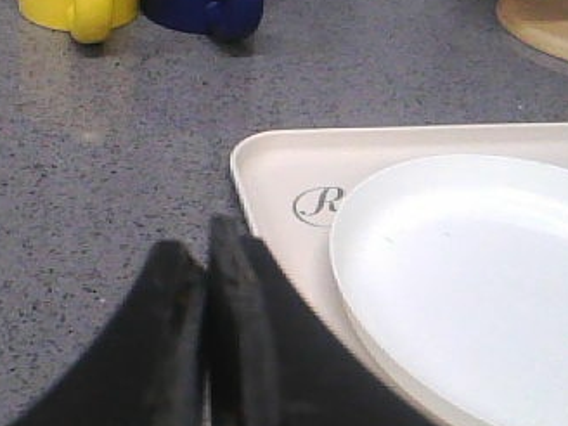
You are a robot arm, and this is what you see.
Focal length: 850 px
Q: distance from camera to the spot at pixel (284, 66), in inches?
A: 22.0 inches
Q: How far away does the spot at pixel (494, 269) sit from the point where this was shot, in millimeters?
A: 410 millimeters
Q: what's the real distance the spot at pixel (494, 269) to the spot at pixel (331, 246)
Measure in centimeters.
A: 8.2 centimeters
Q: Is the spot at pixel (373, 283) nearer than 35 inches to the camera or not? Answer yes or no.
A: yes
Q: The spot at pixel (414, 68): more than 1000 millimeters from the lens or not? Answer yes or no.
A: no
